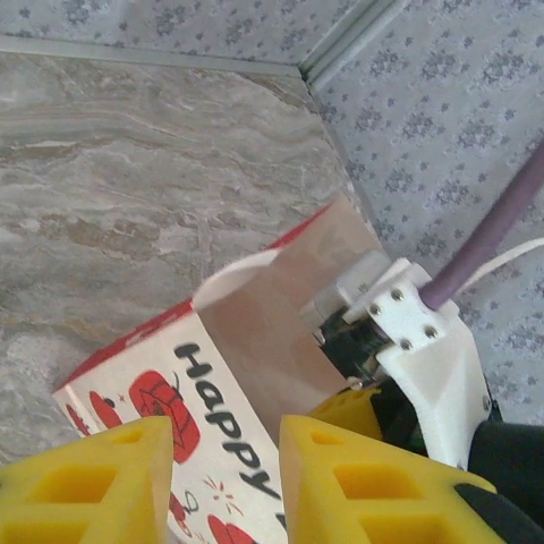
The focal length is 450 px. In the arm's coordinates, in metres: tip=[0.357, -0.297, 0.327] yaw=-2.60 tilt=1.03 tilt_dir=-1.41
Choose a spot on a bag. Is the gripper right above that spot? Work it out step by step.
Bag: pixel (193, 391)
Going straight down, the gripper lands at: (9, 480)
Error right in the image ≈ 0.031 m
Error up in the image ≈ 0.028 m
Image right, in the arm's axes = (cos(yaw), sin(yaw)) = (cos(-2.60), sin(-2.60)) = (-0.857, -0.516)
Image up, in the arm's axes = (-sin(yaw), cos(yaw)) = (0.516, -0.857)
Move = error right × image right + error up × image up = 0.031 × (-0.857, -0.516) + 0.028 × (0.516, -0.857) = (-0.012, -0.040) m
New position = tip + move = (0.357, -0.297) + (-0.012, -0.040) = (0.345, -0.337) m
Distance to move = √((-0.012)² + (-0.040)²) = 0.042 m
Lined up (within 0.02 m)? 0.042 ≥ 0.02, so no
